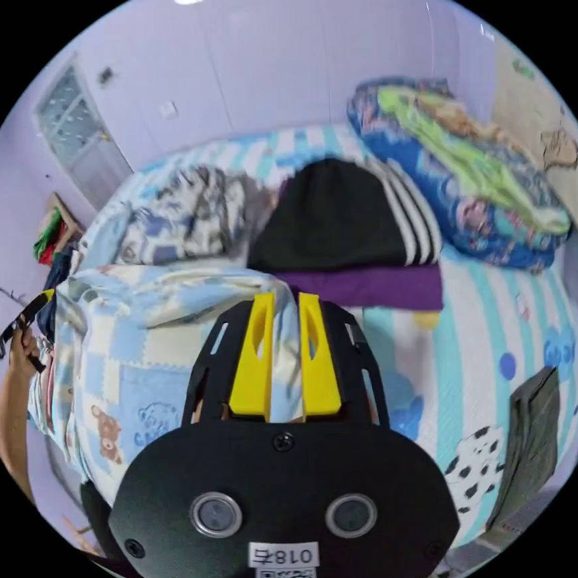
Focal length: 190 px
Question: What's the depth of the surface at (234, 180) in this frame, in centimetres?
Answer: 32.8 centimetres

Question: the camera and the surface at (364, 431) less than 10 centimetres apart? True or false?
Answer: True

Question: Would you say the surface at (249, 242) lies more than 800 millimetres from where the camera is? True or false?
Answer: False

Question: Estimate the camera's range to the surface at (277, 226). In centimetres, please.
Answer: 31.3 centimetres

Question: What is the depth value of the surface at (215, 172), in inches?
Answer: 14.0 inches

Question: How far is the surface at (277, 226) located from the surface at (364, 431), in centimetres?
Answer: 31.1 centimetres

